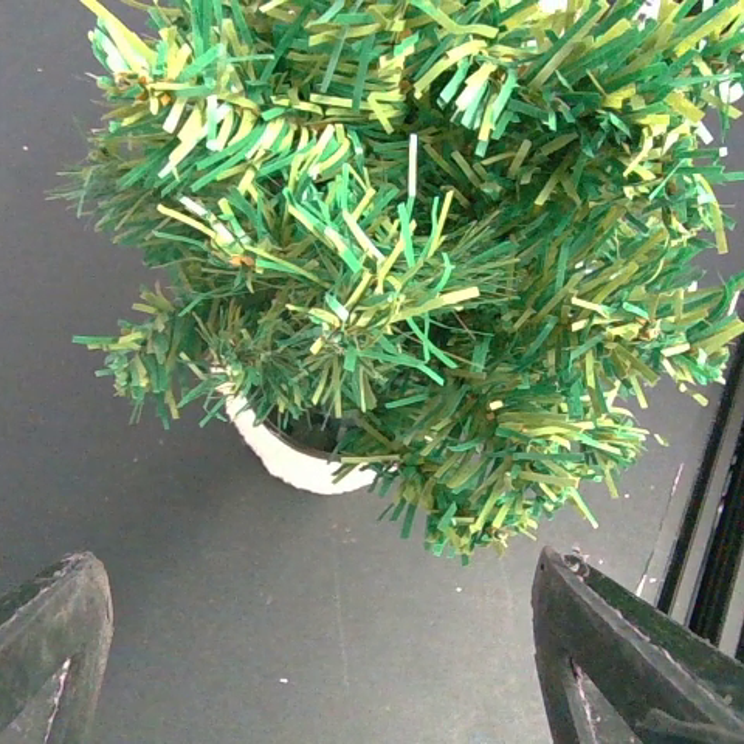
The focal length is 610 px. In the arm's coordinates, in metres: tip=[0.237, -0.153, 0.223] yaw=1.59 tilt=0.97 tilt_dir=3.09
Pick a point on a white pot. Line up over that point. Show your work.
White pot: pixel (307, 471)
Going straight down, the gripper lands at: (278, 679)
Gap right in the picture ~ 0.009 m
Gap up in the picture ~ 0.091 m
Picture right, in the arm's axes = (cos(yaw), sin(yaw)) = (cos(1.59), sin(1.59)) = (-0.019, 1.000)
Picture up, in the arm's axes = (-sin(yaw), cos(yaw)) = (-1.000, -0.019)
Move = gap right * picture right + gap up * picture up = 0.009 * (-0.019, 1.000) + 0.091 * (-1.000, -0.019) = (-0.091, 0.007) m
Target = tip + move = (0.237, -0.153) + (-0.091, 0.007) = (0.146, -0.146) m
Length of the move = sqrt((-0.091)**2 + 0.007**2) = 0.091 m
Lined up before moving (within 0.02 m)? 0.091 >= 0.02, so no
